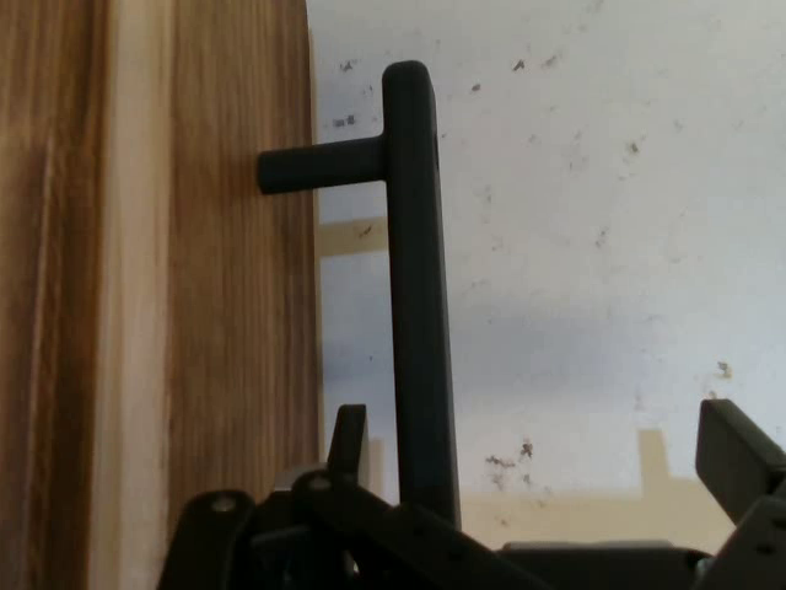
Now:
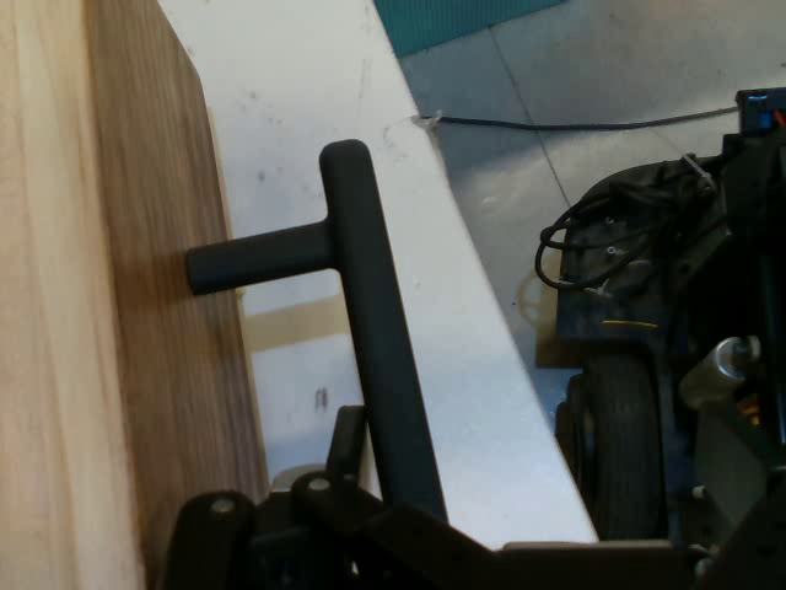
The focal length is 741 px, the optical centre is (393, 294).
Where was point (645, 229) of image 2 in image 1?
out of view
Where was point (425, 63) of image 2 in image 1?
out of view
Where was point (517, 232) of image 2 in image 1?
out of view
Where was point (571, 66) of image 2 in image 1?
out of view
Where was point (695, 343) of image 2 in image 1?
out of view
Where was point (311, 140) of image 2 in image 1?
out of view
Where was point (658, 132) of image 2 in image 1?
out of view
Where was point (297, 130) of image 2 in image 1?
out of view
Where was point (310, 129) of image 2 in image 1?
out of view
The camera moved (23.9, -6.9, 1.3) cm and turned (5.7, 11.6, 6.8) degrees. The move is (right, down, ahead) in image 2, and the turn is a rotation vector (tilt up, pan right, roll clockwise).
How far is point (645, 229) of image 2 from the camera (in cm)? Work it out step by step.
Same point in image 1: out of view, so can't triangulate
Depth by eye: about 78.1 cm
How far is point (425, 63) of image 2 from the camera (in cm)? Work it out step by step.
Same point in image 1: out of view, so can't triangulate
Depth by eye: about 115.7 cm
